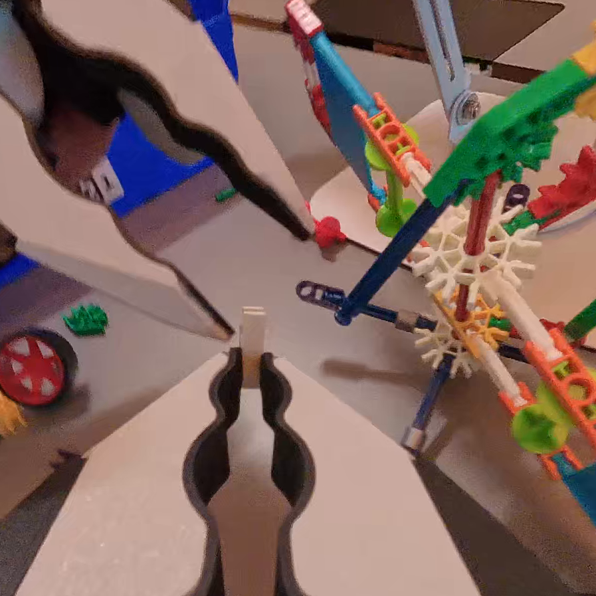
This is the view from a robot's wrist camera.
camera depth of point column 274, row 284 (mm) = 337
point column 284, row 408 depth value (mm) = 107
more remote of point column 82, row 96 and point column 278, row 283 = point column 278, row 283
estimated 3D distance, point column 168, row 181 to point column 278, row 283 (mm) = 157
proximity winner point column 94, row 434 vs point column 168, row 181 = point column 94, row 434
depth to point column 280, row 213 (mm) = 170
est. distance point column 274, row 284 to point column 94, row 434 (mm) = 139
point column 82, row 96 distance from point column 280, row 213 (mm) = 85
